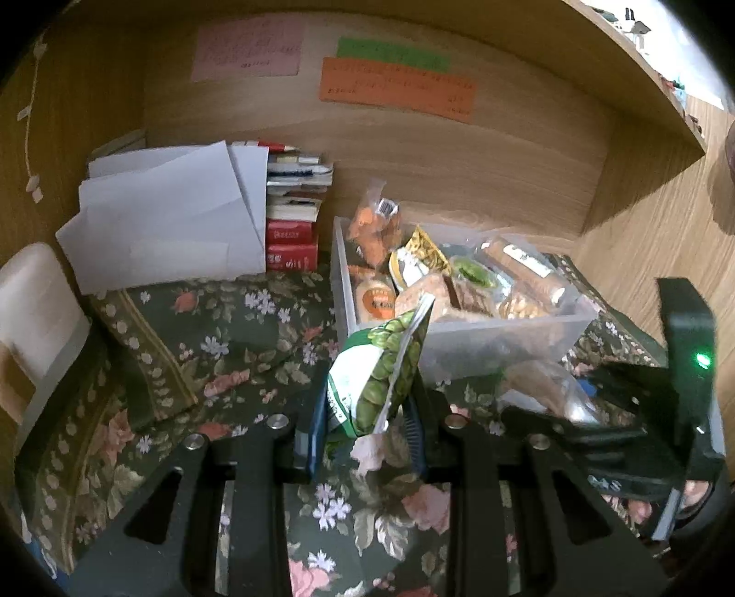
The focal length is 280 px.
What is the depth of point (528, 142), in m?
0.34
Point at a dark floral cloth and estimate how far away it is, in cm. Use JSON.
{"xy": [371, 529], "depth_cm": 11.9}
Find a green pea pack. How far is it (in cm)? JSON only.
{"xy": [371, 376], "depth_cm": 7.9}
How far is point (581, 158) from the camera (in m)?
0.35
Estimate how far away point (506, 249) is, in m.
0.28
